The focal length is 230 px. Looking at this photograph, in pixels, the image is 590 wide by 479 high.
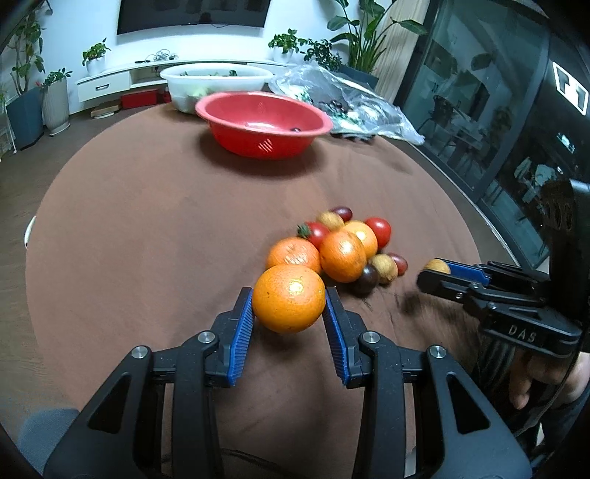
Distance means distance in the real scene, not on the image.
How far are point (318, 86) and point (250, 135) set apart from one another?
30.9 centimetres

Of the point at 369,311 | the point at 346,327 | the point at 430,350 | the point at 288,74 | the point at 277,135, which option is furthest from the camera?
the point at 288,74

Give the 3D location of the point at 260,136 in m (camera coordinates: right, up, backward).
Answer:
(-0.031, 0.112, -0.237)

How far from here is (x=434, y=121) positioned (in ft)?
6.888

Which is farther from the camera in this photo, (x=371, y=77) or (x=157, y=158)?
(x=371, y=77)

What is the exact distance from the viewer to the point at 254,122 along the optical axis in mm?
357

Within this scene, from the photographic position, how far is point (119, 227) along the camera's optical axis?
170 mm

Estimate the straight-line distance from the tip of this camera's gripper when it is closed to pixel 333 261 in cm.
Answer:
4.0

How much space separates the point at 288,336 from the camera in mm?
147

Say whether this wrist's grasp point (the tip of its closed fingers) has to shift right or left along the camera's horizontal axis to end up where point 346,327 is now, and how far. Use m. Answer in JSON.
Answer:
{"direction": "right", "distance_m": 0.024}

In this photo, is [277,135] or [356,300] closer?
[356,300]

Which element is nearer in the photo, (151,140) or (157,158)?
(157,158)

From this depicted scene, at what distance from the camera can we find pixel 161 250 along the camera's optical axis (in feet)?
0.552

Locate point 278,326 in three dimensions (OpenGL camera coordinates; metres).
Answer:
(-0.004, -0.041, -0.099)

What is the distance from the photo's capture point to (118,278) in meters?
0.141

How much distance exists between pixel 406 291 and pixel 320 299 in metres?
0.135

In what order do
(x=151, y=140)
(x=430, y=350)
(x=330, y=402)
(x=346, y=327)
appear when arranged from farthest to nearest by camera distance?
(x=151, y=140)
(x=330, y=402)
(x=346, y=327)
(x=430, y=350)

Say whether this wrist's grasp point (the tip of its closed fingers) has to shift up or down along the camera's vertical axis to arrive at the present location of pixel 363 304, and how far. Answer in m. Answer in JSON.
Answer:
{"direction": "down", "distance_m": 0.022}

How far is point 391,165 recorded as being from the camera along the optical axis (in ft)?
1.265

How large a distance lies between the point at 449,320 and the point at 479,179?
2.261m

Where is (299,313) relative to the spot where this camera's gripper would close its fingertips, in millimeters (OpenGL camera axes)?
(5, 0, 32)

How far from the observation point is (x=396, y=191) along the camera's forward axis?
319mm

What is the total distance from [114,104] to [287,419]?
2.340m

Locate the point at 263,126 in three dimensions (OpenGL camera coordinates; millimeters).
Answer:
(-43, 188, -357)

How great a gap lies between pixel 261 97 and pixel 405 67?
8.438 feet

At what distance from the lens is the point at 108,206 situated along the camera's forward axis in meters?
0.182

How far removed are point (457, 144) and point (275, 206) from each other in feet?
8.688
